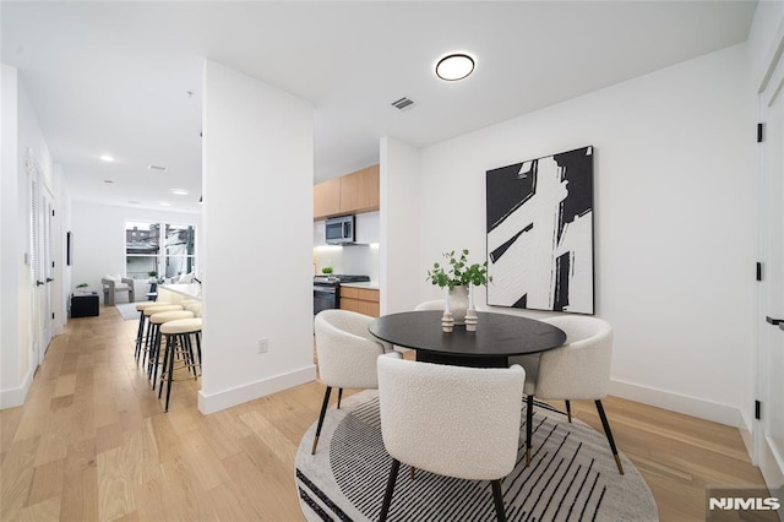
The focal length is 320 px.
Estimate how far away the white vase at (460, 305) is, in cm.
203.5
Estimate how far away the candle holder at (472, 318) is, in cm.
191.4
